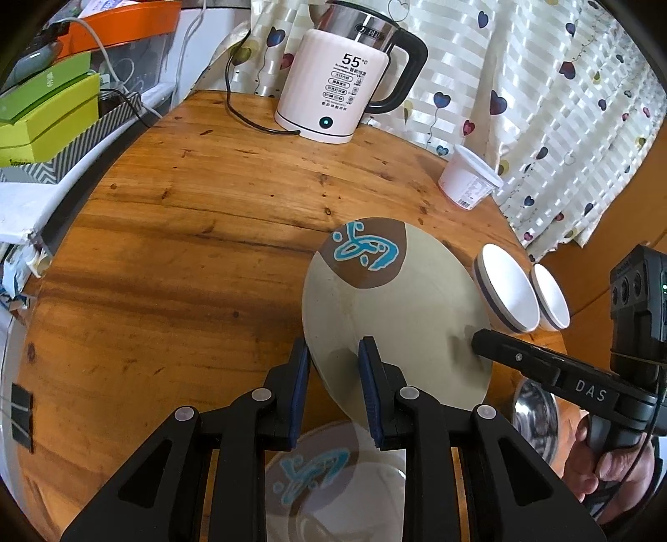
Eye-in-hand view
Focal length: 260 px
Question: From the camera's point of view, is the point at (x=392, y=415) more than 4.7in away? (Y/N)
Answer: N

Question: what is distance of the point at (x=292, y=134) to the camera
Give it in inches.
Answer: about 13.8in

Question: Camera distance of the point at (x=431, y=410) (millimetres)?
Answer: about 68mm

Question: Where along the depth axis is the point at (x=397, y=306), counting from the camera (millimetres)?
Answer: about 158mm

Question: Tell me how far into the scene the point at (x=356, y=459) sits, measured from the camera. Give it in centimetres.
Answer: about 13.2cm

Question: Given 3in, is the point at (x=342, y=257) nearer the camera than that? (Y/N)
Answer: N

